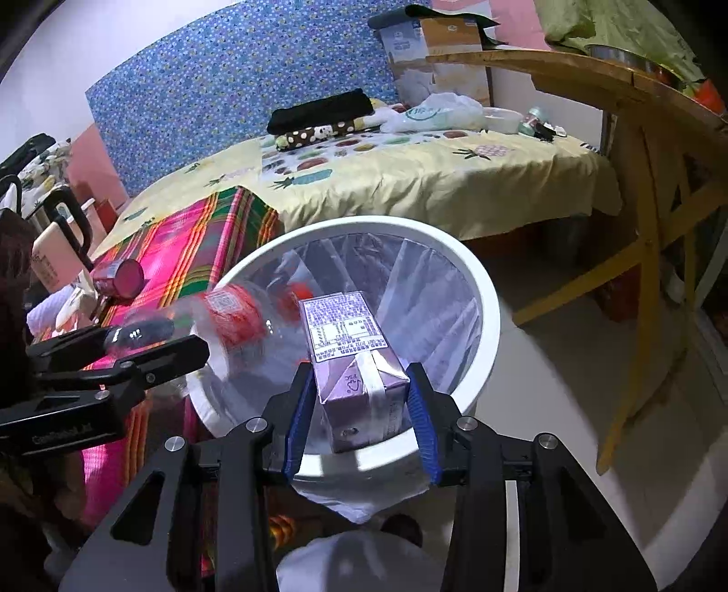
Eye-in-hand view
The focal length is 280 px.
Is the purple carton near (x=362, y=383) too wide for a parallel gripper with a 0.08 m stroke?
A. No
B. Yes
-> A. No
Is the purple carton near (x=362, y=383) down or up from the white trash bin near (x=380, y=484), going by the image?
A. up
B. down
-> A. up
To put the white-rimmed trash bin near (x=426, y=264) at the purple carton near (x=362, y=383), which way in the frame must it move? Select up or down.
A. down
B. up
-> A. down
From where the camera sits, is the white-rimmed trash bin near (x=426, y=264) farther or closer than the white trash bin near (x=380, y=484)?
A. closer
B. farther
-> B. farther
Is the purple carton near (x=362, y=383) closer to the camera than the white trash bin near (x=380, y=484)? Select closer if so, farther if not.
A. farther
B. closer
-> B. closer
